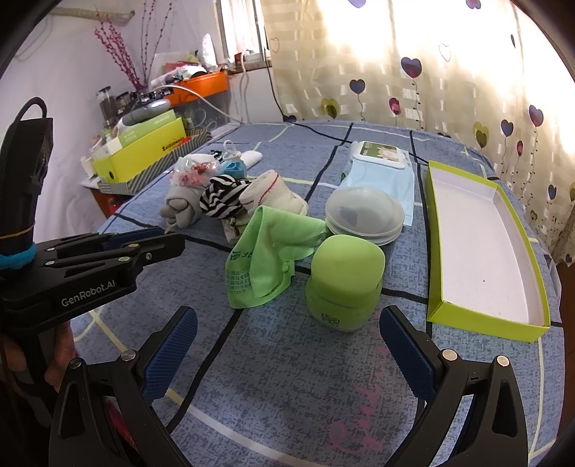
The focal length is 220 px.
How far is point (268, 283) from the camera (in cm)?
18.2
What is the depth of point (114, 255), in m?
0.099
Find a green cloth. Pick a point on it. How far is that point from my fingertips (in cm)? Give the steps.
Where the fingertips would meet: pixel (288, 305), depth ≈ 12.9 cm
Green cloth: pixel (260, 268), depth ≈ 17.3 cm
Forward = object depth - fingertip depth = 17.3 - 12.9 = 4.4 cm
Right of the fingertips ≈ -2.2 cm
Down from the fingertips ≈ -1.7 cm
Distance = sqrt(forward^2 + right^2 + down^2) = sqrt(4.4^2 + (-2.2)^2 + (-1.7)^2) = 5.2 cm
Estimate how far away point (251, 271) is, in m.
0.173
